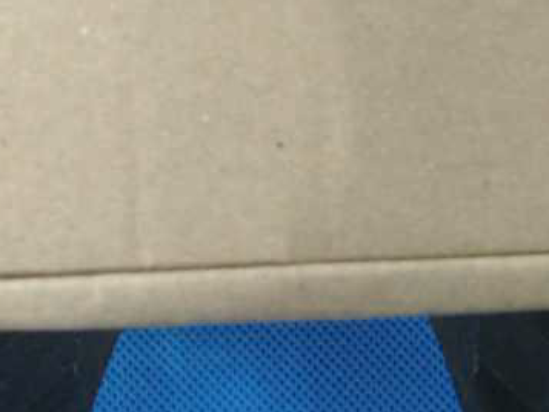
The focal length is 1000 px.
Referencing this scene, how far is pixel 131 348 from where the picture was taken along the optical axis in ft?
0.574

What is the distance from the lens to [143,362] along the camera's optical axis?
175 mm

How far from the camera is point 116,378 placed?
0.574ft

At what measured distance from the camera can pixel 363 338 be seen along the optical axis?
0.175m

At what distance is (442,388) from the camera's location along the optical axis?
0.175 m

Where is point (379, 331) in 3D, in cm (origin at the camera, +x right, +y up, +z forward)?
(1.8, -2.2, 17.5)

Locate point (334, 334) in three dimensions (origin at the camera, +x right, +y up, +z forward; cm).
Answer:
(1.1, -2.3, 17.5)

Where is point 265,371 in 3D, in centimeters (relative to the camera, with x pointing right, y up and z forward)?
(-0.2, -2.9, 17.5)

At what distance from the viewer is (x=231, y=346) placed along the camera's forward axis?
6.90 inches

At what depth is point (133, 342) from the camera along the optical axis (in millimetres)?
175

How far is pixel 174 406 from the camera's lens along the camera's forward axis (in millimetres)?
175

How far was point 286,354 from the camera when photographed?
0.175m
